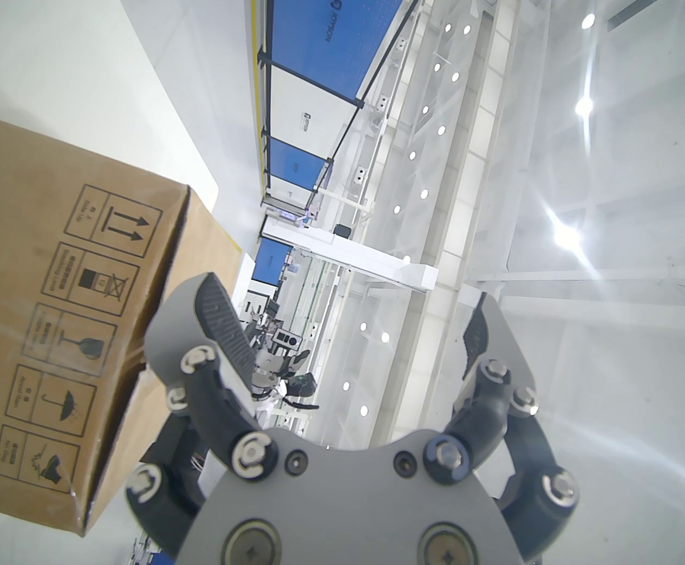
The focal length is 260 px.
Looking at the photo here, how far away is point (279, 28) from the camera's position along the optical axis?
2075mm

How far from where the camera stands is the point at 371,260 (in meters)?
5.84

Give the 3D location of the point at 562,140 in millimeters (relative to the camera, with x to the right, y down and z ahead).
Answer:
(3658, -2376, 3948)

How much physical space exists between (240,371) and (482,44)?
8561 mm

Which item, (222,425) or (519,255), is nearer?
(222,425)

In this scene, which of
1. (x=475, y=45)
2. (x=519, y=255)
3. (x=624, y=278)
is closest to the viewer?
(x=624, y=278)

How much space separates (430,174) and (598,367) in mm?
4885

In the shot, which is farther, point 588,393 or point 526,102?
point 526,102

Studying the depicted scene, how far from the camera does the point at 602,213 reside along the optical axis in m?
3.27

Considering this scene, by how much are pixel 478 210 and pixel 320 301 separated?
4.49 metres

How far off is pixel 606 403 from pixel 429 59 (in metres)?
8.53

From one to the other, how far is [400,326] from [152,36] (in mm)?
5739

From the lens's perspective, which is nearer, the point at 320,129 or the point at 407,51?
the point at 320,129

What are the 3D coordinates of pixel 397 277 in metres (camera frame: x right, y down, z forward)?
(1.244, -0.123, 5.777)

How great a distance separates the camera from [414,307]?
5.80 metres

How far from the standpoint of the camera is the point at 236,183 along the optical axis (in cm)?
332.6

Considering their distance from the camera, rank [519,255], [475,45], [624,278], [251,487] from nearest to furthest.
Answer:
1. [251,487]
2. [624,278]
3. [519,255]
4. [475,45]

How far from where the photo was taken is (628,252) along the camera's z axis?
2.90m

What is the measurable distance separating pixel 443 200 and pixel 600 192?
2.79 m

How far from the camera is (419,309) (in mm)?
5644

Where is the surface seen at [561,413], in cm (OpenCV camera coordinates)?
(293.9, 176.6, 323.6)

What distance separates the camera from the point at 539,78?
14.686 feet

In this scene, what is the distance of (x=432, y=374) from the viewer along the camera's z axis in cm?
541.5
